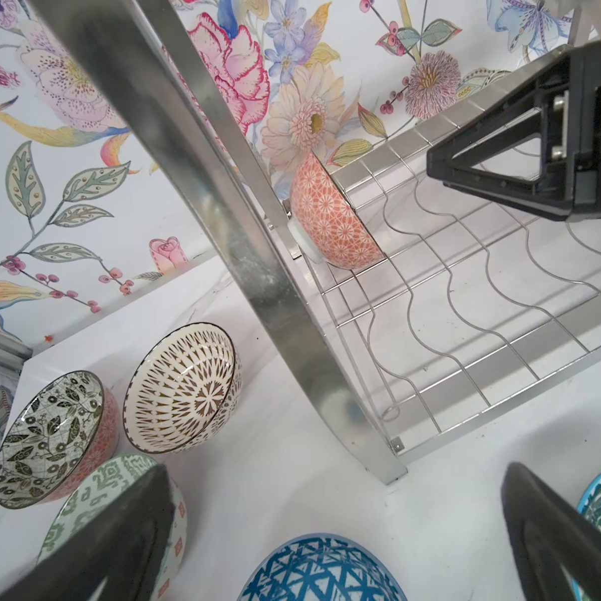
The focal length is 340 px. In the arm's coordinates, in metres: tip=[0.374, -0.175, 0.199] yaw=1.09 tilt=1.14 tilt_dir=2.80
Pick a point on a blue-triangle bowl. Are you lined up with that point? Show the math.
Blue-triangle bowl: pixel (322, 570)
Going straight down, the gripper lands at: (416, 536)
Error right in the image ≈ -0.063 m
Error up in the image ≈ -0.016 m
Image right, in the arm's axes = (cos(yaw), sin(yaw)) = (cos(1.09), sin(1.09)) = (0.462, 0.887)
Image up, in the arm's axes = (-sin(yaw), cos(yaw)) = (-0.887, 0.462)
Move = error right × image right + error up × image up = -0.063 × (0.462, 0.887) + (-0.016) × (-0.887, 0.462) = (-0.015, -0.063) m
New position = tip + move = (0.374, -0.175) + (-0.015, -0.063) = (0.359, -0.238) m
Distance to move = √((-0.015)² + (-0.063)²) = 0.065 m
Lined up (within 0.02 m)? 0.065 ≥ 0.02, so no
